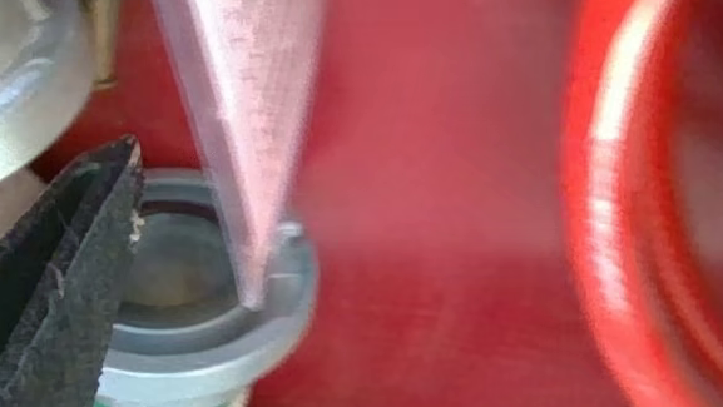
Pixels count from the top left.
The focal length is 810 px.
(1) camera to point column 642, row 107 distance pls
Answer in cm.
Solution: 19.4 cm
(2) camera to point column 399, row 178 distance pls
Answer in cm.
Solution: 33.4 cm
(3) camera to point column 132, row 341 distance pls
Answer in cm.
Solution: 27.7 cm
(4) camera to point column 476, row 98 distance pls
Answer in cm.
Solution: 30.3 cm
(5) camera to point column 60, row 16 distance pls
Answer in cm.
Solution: 23.1 cm
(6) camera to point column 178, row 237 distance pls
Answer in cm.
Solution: 31.8 cm
